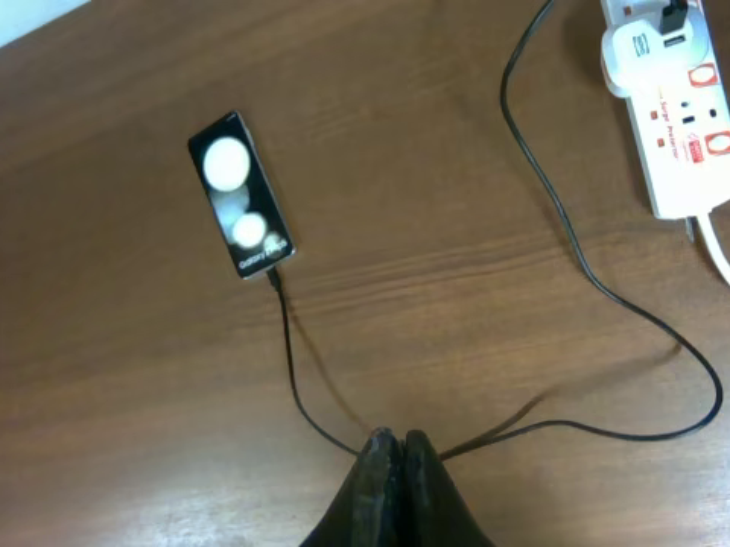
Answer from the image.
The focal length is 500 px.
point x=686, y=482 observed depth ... 387 mm
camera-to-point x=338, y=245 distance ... 492 mm
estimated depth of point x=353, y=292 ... 487 mm
